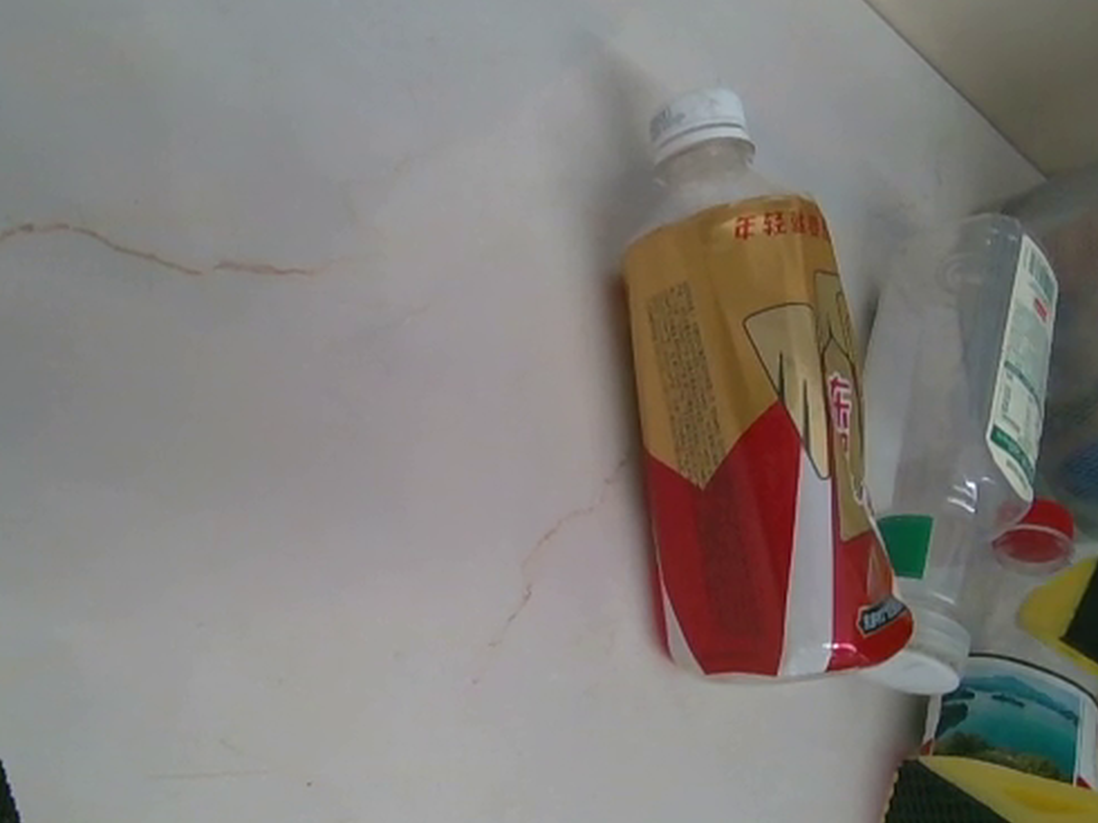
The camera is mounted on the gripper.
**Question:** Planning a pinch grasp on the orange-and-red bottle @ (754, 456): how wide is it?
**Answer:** 6.4 centimeters

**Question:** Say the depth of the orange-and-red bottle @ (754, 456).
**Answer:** 24.8 centimeters

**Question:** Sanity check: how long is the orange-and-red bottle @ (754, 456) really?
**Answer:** 18.1 centimeters

